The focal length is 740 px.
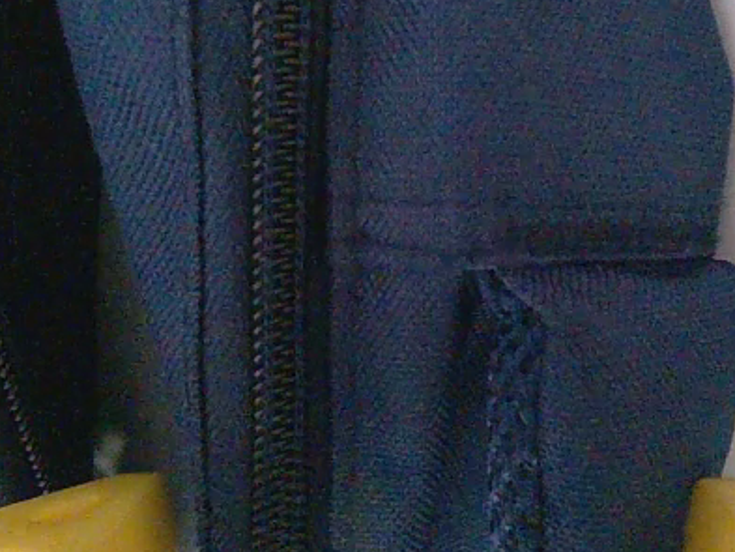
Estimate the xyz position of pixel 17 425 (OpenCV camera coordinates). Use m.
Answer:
(-0.046, 0.020, 0.102)

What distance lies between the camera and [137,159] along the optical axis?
74 millimetres

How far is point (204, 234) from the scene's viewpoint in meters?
0.075

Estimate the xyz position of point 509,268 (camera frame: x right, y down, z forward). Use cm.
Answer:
(1.5, -0.1, 7.8)

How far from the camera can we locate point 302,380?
0.081 meters

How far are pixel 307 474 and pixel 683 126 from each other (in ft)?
0.194

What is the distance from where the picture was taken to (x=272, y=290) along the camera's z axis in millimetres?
78

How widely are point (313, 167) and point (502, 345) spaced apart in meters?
0.027

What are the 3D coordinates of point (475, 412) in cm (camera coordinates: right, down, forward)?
(1.2, 1.5, 8.3)

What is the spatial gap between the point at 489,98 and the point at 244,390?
4.0cm

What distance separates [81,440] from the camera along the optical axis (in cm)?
11.2

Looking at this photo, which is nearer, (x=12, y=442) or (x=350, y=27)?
(x=350, y=27)

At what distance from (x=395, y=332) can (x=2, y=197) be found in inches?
2.17

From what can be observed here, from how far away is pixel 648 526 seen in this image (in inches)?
3.26

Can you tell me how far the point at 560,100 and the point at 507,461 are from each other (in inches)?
1.55

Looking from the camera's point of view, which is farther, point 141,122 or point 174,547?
point 174,547

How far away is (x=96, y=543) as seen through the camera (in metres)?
0.078

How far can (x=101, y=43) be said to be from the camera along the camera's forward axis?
71mm

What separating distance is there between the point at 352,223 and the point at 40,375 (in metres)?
0.054

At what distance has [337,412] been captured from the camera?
8.3cm
